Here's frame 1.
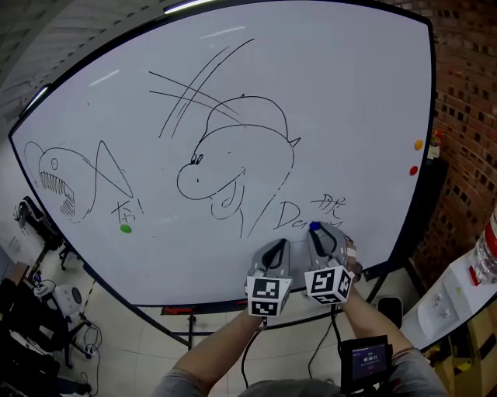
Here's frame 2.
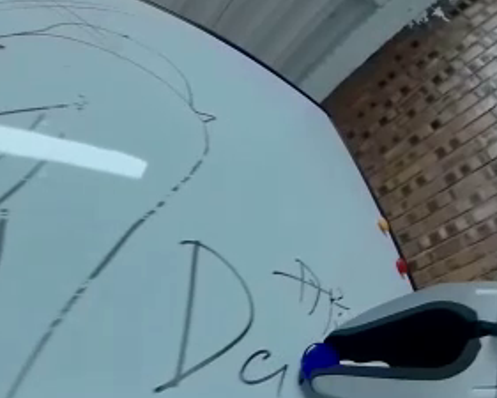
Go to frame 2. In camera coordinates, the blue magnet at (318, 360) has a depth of 0.143 m.
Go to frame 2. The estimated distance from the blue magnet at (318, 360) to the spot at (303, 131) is 0.366 m.
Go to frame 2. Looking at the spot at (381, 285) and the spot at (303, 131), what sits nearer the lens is the spot at (381, 285).
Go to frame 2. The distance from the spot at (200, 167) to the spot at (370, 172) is 1.225 m.
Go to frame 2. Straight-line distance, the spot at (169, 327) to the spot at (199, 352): 0.020 m.
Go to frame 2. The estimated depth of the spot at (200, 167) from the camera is 0.210 m.
